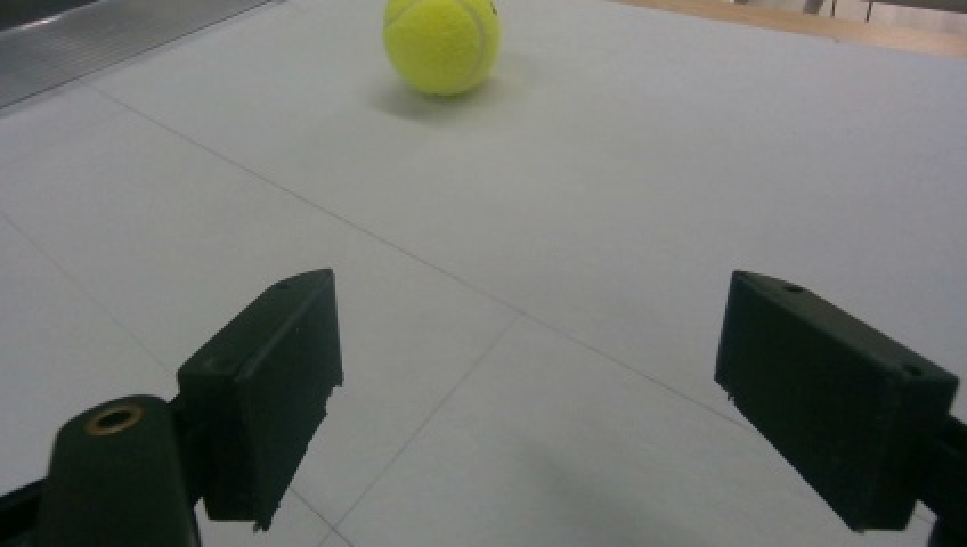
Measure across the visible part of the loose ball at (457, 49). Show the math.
True size ≈ 6.1 cm
Edge pixels: (386, 49), (498, 49)
Size in the image = 498 − 386 = 112 px
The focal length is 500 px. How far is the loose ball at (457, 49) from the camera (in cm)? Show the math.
Depth = focal length × true size ÷ size in the image = 500 × 6.1 ÷ 112 = 27.2 cm
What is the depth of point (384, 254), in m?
0.21
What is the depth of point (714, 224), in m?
0.21
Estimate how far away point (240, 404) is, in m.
0.06
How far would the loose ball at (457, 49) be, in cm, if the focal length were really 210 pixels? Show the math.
Depth = focal length × true size ÷ size in the image = 210 × 6.1 ÷ 112 = 11.4 cm
